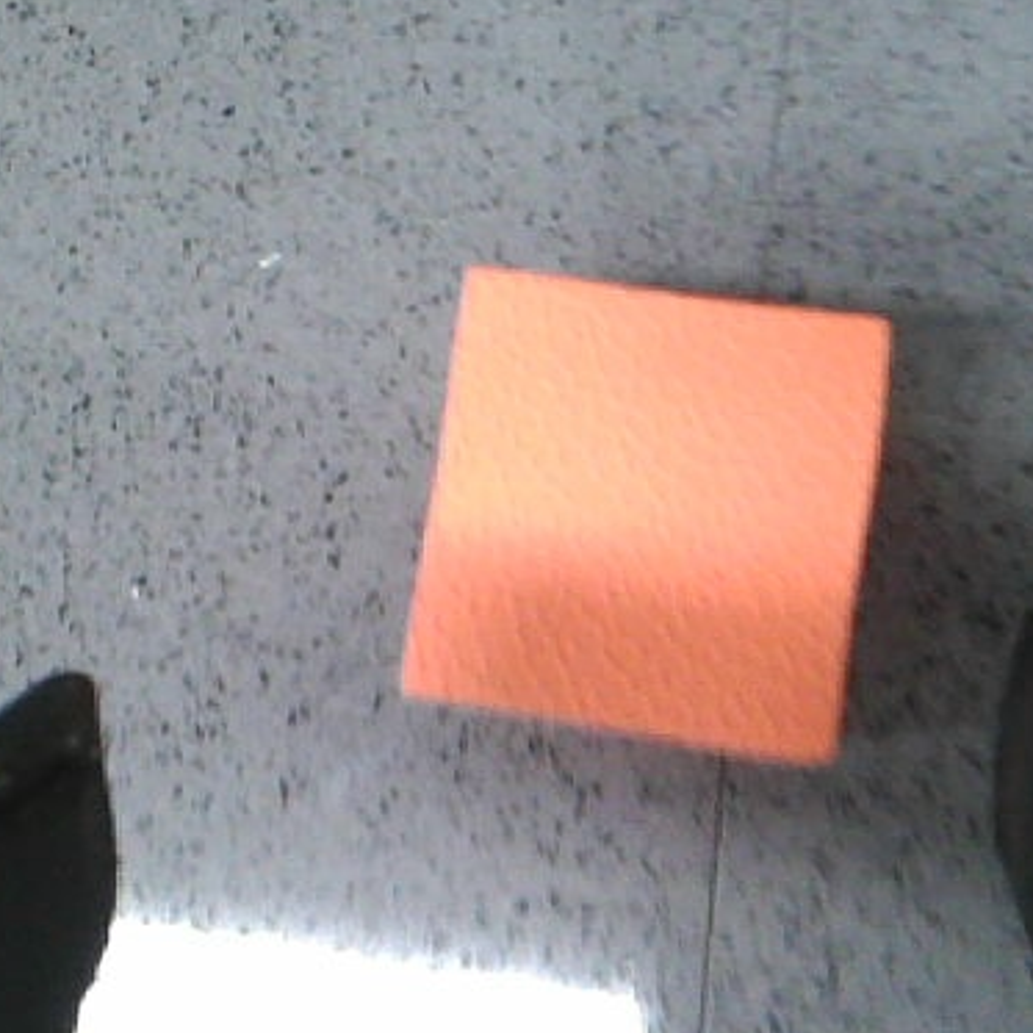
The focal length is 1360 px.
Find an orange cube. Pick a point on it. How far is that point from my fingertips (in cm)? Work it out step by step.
Where the fingertips would meet: at (563, 757), depth ~ 11.7 cm
Orange cube: at (657, 477), depth ~ 18.7 cm
Ahead = object depth - fingertip depth = 18.7 - 11.7 = 7.0 cm
Right of the fingertips ~ 1.5 cm
Down from the fingertips ~ -1.9 cm
Distance = sqrt(ahead**2 + right**2 + down**2) = sqrt(7.0**2 + 1.5**2 + (-1.9)**2) = 7.4 cm
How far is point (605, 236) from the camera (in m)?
0.259
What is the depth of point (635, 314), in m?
0.193
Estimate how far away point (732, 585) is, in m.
0.182
